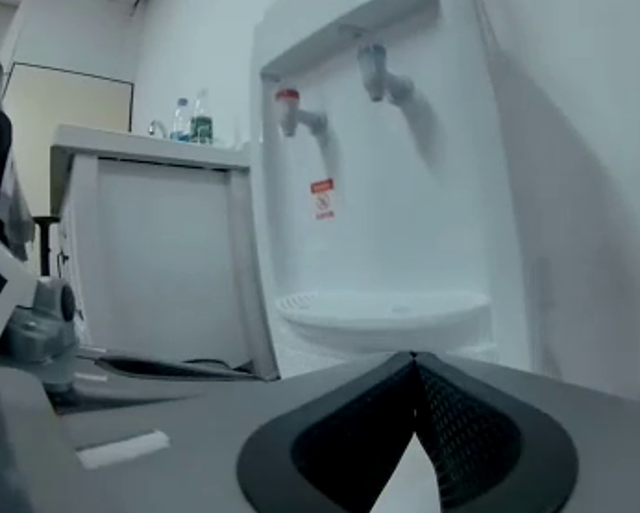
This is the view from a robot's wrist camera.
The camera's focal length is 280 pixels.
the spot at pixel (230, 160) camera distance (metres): 0.764
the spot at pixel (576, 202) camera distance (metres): 0.304
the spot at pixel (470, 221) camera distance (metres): 0.195
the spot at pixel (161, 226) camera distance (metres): 0.691
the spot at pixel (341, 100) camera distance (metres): 0.276
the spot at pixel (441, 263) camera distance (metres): 0.220
